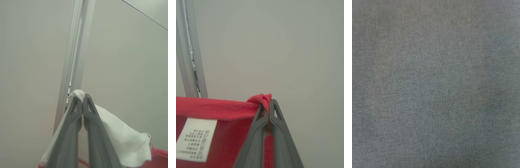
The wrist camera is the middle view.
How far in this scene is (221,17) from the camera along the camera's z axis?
1.187ft

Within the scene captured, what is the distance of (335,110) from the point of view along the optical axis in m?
0.343

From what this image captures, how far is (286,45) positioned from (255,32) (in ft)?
0.322

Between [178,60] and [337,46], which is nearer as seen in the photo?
[337,46]

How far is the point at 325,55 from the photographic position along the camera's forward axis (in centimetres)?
32.0

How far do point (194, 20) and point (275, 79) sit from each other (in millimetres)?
317

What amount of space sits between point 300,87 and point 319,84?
0.186 feet

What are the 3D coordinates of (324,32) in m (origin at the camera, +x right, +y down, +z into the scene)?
(0.176, -0.140, 0.310)

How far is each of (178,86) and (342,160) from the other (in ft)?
2.164

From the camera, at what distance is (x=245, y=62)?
0.373 m

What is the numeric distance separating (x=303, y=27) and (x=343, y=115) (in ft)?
0.970

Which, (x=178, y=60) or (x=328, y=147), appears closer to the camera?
(x=328, y=147)

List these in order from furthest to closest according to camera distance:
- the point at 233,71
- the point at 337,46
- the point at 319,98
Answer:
1. the point at 233,71
2. the point at 319,98
3. the point at 337,46

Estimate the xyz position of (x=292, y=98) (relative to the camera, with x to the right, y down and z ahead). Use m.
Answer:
(0.107, 0.048, 0.366)

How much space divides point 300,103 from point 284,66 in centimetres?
13.0

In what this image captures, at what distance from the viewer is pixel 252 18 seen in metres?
0.344

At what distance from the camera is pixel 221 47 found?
379 millimetres

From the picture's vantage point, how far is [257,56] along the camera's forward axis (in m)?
0.362

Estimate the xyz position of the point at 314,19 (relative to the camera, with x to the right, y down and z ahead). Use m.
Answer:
(0.145, -0.172, 0.309)

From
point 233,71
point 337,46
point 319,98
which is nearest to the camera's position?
point 337,46

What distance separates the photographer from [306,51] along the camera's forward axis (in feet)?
1.082

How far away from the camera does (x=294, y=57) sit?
340 mm
